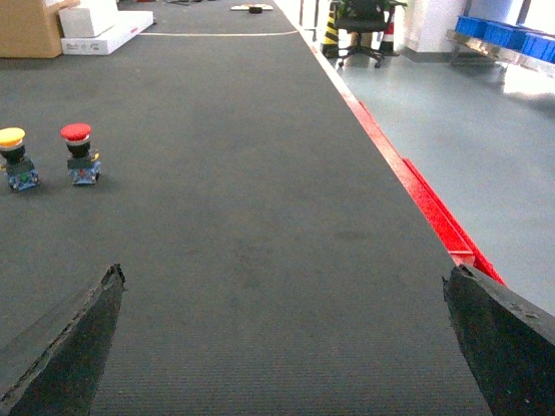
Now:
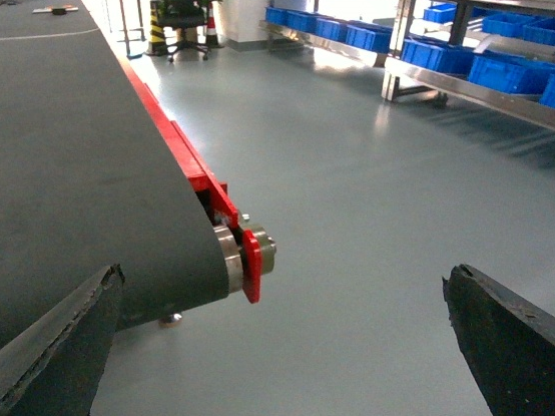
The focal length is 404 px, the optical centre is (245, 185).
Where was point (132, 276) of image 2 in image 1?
[403, 402]
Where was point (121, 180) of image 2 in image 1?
[360, 236]
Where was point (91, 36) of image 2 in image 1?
[290, 39]
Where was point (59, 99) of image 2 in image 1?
[270, 110]
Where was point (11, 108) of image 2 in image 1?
[223, 114]
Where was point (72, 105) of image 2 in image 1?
[284, 119]
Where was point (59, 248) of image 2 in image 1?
[302, 326]
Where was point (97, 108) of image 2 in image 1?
[312, 127]
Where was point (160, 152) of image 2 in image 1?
[401, 204]
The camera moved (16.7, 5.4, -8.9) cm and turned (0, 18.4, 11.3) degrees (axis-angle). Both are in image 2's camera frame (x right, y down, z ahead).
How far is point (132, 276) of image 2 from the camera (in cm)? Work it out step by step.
In image 1: (403, 402)
Lens distortion: small
Without the rotation = (403, 402) rotated by (0, -18.4, -11.3) degrees = (302, 364)
Disparity in x = 302 - 132 = 170 px
Pixels from centre = 302 - 245 = 57 px
Depth = (focal length · move right - pixels from centre · move ahead) / disparity = (404 · 16.7 - 57 · (-8.9)) / 170 = (6746.8 - (-507.3)) / 170 = 7254.1 / 170 = 42.7 cm
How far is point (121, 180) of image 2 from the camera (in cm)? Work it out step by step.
In image 1: (360, 236)
Lens distortion: small
Without the rotation = (360, 236) rotated by (0, -18.4, -11.3) degrees = (235, 224)
Disparity in x = 235 - 121 = 114 px
Pixels from centre = 235 - 245 = -10 px
Depth = (focal length · move right - pixels from centre · move ahead) / disparity = (404 · 16.7 - (-10) · (-8.9)) / 114 = (6746.8 - 89) / 114 = 6657.8 / 114 = 58.4 cm
